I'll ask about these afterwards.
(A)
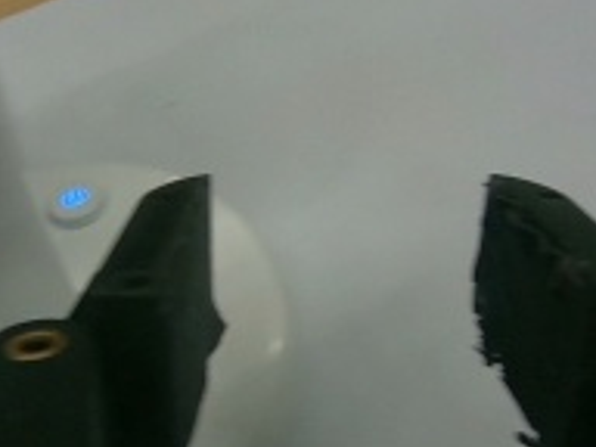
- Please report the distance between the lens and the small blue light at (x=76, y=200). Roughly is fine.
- 18 centimetres
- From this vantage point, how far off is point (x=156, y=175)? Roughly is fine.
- 19 centimetres
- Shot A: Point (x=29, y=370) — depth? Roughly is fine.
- 7 centimetres
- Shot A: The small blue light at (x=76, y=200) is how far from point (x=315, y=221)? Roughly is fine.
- 8 centimetres
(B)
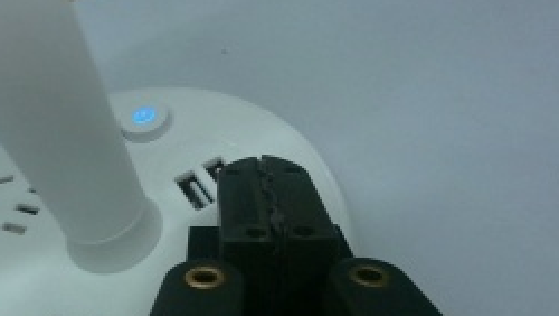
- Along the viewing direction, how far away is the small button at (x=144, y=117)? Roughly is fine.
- 14 centimetres
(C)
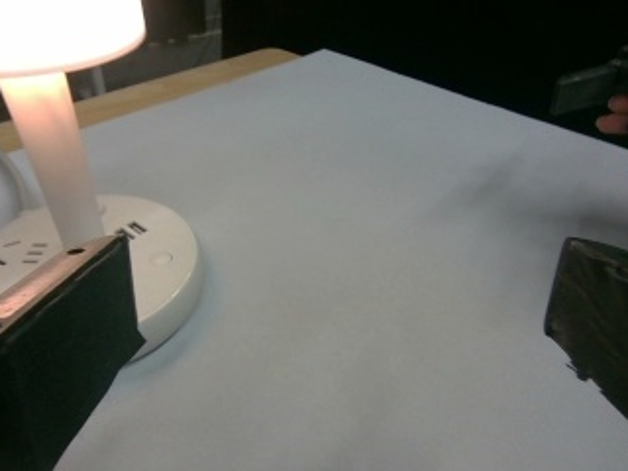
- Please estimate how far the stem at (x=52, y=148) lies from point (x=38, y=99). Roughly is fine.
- 2 centimetres
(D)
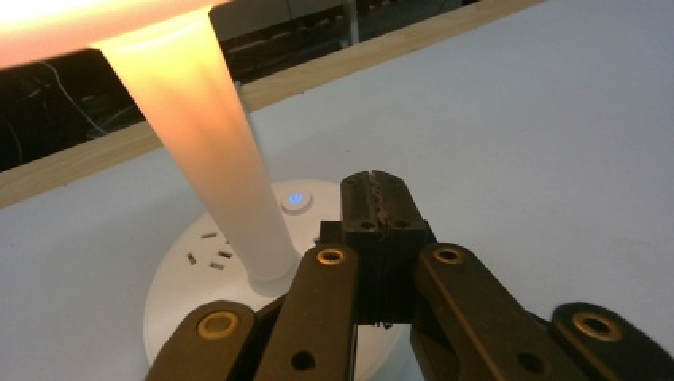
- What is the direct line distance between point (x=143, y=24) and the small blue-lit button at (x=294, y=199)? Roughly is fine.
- 12 centimetres
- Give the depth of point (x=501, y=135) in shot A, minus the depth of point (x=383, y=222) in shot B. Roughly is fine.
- 9 centimetres
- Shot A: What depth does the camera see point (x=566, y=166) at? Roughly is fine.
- 23 centimetres
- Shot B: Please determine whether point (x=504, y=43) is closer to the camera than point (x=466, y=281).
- no
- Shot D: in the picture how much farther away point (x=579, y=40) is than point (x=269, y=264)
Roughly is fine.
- 19 centimetres
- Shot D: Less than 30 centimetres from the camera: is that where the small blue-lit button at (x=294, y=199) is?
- yes
